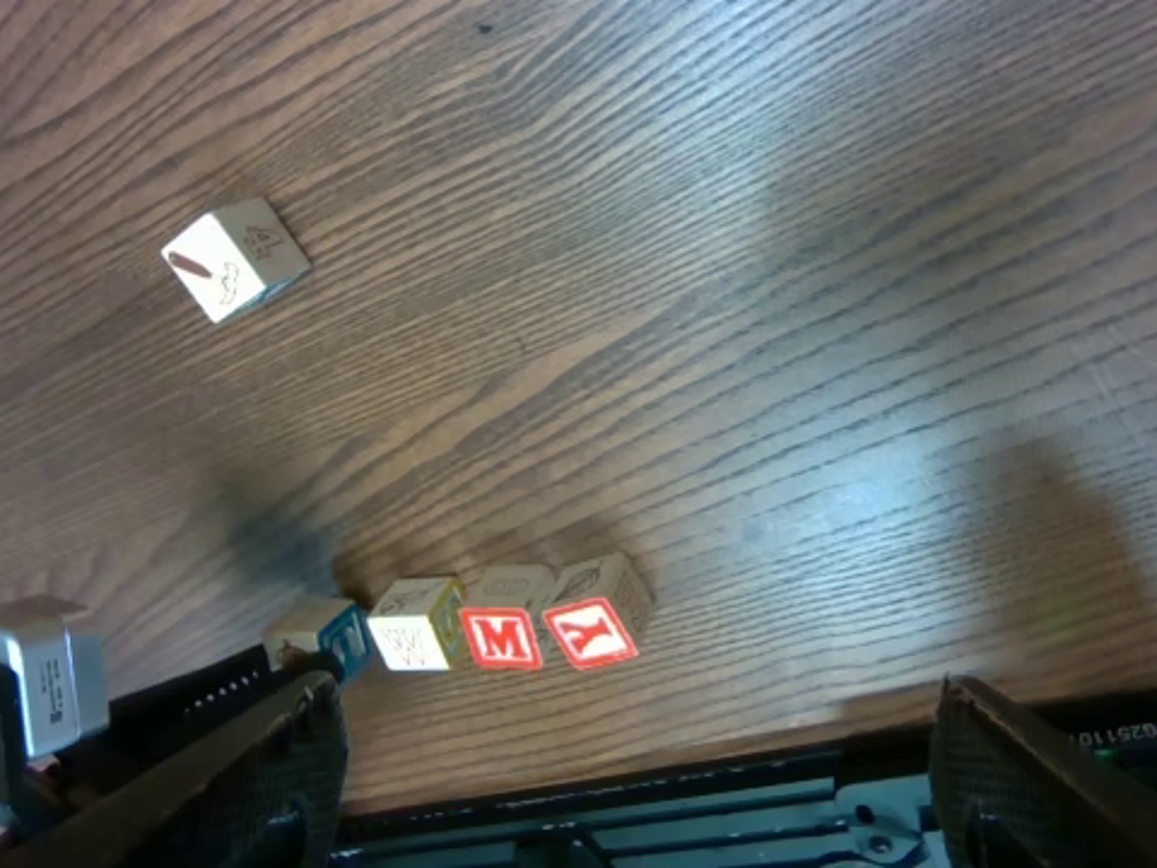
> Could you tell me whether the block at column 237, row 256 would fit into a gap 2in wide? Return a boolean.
True
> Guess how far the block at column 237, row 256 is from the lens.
26.5cm
